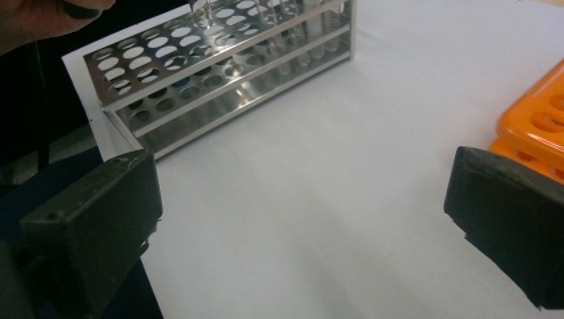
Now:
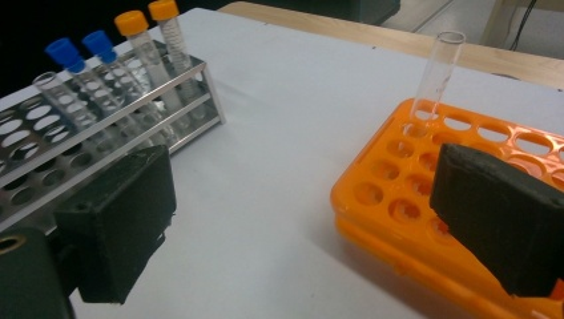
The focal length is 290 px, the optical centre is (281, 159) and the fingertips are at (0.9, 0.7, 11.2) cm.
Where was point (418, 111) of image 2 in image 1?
out of view
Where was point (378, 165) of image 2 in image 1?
[557, 99]
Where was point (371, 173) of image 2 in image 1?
[550, 105]
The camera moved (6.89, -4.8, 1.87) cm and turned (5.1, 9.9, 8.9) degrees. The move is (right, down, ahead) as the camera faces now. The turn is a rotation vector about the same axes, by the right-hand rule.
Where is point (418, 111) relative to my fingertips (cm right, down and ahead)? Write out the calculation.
Same point in image 1: out of view, so can't triangulate
Depth ≈ 20.3 cm
Right of the camera = (x − centre x) × depth / focal length = (418 − 281) × 20.3 / 290 = 9.6 cm
Down from the camera = (y − centre y) × depth / focal length = (111 − 159) × 20.3 / 290 = -3.4 cm
From the fingertips = (right, down, depth) − fingertips = (9.6, -3.4, 20.3) − (0.9, 0.7, 11.2) = (8.7, -4.1, 9.1) cm
Would closing now pinch that exact spot? no
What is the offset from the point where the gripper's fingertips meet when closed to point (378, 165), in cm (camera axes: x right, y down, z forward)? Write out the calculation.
Same point in image 1: (557, 99)
Lens distortion: small
With the camera's turn undone = (557, 99) rotated by (-5.1, -9.9, -8.9) degrees = (462, 99)
Disparity in x = 462 − 378 = 84 px
Pixels from centre = 462 − 281 = 181 px
Depth = (focal length × move right − pixels from centre × move ahead) / disparity = (290 × 6.89 − 181 × 1.87) / 84 = (1998.1 − 338.47) / 84 = 1659.63 / 84 = 19.8 cm
Right of the camera = (x − centre x) × depth / focal length = (378 − 281) × 19.8 / 290 = 6.6 cm
Down from the camera = (y − centre y) × depth / focal length = (165 − 159) × 19.8 / 290 = 0.4 cm
From the fingertips = (right, down, depth) − fingertips = (6.6, 0.4, 19.8) − (0.9, 0.7, 11.2) = (5.7, -0.3, 8.6) cm
Would closing now pinch that exact spot? no
